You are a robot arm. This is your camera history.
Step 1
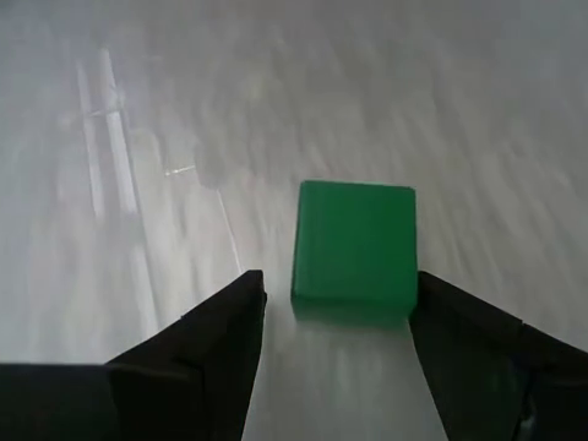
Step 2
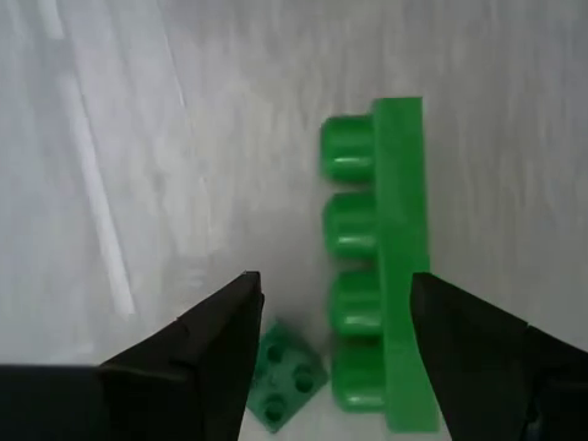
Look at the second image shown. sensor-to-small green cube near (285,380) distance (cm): 16.3
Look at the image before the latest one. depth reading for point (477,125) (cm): 14.9
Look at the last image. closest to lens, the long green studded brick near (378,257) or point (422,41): long green studded brick near (378,257)
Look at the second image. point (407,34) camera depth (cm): 19.5
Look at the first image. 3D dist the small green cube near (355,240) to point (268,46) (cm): 10.6
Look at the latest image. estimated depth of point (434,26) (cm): 19.6
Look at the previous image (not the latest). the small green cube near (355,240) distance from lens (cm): 9.7
